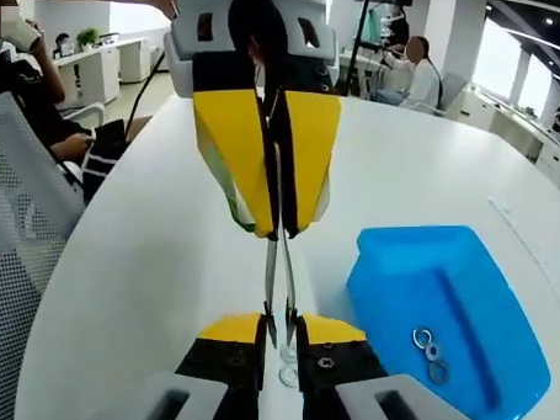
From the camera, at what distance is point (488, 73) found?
10.476 ft

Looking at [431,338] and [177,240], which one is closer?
[431,338]

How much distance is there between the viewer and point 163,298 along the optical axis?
0.557 ft

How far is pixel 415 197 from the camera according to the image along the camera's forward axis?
0.312 m

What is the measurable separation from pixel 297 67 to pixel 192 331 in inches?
6.52

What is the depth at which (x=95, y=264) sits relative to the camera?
0.177m

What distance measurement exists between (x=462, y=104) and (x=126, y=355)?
3934mm

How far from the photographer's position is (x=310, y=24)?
10.1 centimetres

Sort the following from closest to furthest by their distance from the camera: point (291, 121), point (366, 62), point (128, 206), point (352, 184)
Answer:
point (291, 121) < point (128, 206) < point (352, 184) < point (366, 62)

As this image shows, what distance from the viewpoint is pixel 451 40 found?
8.525 feet

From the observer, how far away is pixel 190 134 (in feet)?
1.217

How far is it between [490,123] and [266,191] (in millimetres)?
3250

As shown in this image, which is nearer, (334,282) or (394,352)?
(394,352)

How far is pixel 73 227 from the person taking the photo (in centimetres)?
21.4

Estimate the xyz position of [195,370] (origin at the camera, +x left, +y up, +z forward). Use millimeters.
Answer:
(25, -48, 64)

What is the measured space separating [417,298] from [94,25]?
5.251 meters

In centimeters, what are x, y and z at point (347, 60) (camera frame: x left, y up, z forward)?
(-54.3, 119.2, 179.6)

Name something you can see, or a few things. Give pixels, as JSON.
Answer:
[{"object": "tweezers", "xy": [271, 266]}]
